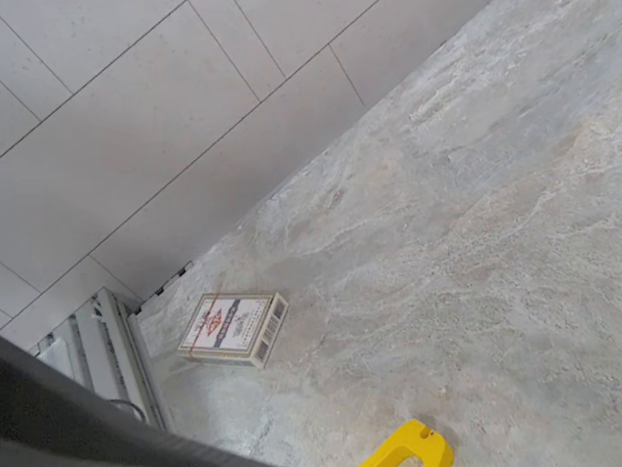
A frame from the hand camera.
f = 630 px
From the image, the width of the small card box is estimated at 6.2 centimeters.
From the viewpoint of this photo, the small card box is 56.1 centimeters away.
